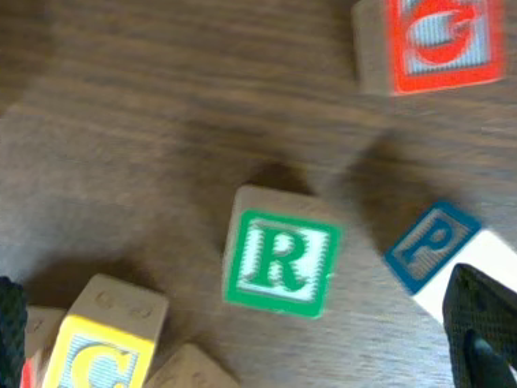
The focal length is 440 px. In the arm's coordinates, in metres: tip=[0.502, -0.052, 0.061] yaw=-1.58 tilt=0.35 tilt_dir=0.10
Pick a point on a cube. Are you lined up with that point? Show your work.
Cube: pixel (284, 230)
Spot straight below the gripper: (222, 238)
Error right in the picture ≈ 0.019 m
Error up in the picture ≈ 0.004 m
Picture right, in the arm's axes = (cos(yaw), sin(yaw)) = (cos(-1.58), sin(-1.58)) = (-0.009, -1.000)
Picture up, in the arm's axes = (-sin(yaw), cos(yaw)) = (1.000, -0.009)
Move = error right * picture right + error up * picture up = 0.019 * (-0.009, -1.000) + 0.004 * (1.000, -0.009) = (0.004, -0.019) m
Target = tip + move = (0.502, -0.052) + (0.004, -0.019) = (0.506, -0.071) m
Length of the move = sqrt(0.004^2 + (-0.019)^2) = 0.019 m
Lined up (within 0.02 m)? 0.019 < 0.02, so yes
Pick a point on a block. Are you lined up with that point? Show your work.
Block: pixel (427, 21)
Spot straight below the gripper: (222, 238)
Error right in the picture ≈ 0.055 m
Error up in the picture ≈ 0.064 m
Picture right, in the arm's axes = (cos(yaw), sin(yaw)) = (cos(-1.58), sin(-1.58)) = (-0.009, -1.000)
Picture up, in the arm's axes = (-sin(yaw), cos(yaw)) = (1.000, -0.009)
Move = error right * picture right + error up * picture up = 0.055 * (-0.009, -1.000) + 0.064 * (1.000, -0.009) = (0.064, -0.056) m
Target = tip + move = (0.502, -0.052) + (0.064, -0.056) = (0.566, -0.108) m
Length of the move = sqrt(0.064^2 + (-0.056)^2) = 0.085 m
Lined up (within 0.02 m)? 0.085 >= 0.02, so no
